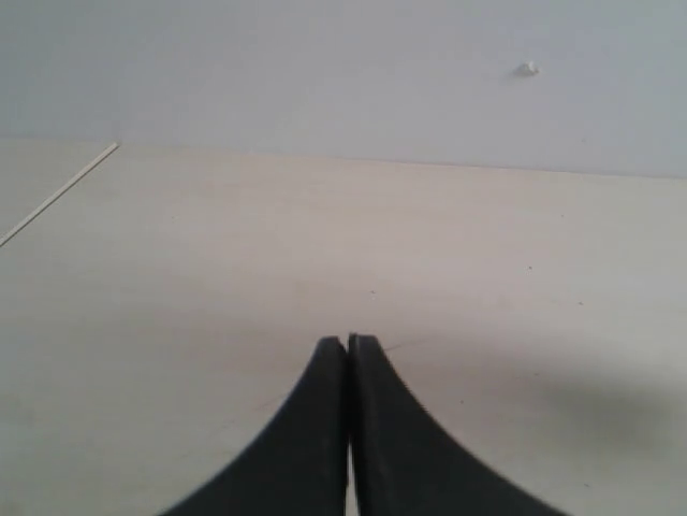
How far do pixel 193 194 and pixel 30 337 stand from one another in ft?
0.789

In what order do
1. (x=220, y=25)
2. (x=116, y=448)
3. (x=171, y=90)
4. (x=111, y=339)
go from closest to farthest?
(x=116, y=448) < (x=111, y=339) < (x=220, y=25) < (x=171, y=90)

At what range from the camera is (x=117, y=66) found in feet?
2.097

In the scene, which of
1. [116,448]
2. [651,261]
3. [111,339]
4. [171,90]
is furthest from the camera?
[171,90]

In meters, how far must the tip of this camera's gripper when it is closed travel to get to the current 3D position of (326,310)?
0.309

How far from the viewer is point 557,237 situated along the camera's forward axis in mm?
532

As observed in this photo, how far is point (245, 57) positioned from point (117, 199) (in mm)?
218

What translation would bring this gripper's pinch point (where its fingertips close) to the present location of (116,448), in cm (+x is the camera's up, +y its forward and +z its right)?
(-9.5, 19.7, -13.5)

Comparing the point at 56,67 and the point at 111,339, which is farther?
the point at 56,67

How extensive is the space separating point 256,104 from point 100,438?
438mm

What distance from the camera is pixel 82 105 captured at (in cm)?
67.2

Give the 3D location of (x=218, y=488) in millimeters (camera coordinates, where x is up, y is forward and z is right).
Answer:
(-31, 64, -15)

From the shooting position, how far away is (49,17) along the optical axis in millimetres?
611

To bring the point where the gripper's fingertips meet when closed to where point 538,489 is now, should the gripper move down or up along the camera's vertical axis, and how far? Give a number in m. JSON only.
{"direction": "down", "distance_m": 0.111}

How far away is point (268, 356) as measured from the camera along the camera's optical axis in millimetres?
382

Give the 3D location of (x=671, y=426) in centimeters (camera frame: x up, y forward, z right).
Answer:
(-12.2, 33.9, 21.0)

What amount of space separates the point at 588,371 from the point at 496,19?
0.386m

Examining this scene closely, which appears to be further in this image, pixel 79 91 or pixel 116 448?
pixel 79 91

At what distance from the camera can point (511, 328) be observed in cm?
41.5

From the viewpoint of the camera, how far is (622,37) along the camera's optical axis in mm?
581

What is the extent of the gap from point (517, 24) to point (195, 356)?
0.477 m

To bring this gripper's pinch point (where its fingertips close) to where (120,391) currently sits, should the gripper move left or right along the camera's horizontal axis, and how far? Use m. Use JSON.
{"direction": "left", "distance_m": 0.148}

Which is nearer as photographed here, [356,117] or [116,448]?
[116,448]

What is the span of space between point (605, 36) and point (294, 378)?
1.635ft

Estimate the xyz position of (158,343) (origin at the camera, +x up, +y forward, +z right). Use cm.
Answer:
(-8.0, 39.1, -13.5)

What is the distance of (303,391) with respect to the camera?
9.1cm

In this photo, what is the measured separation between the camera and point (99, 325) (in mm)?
407
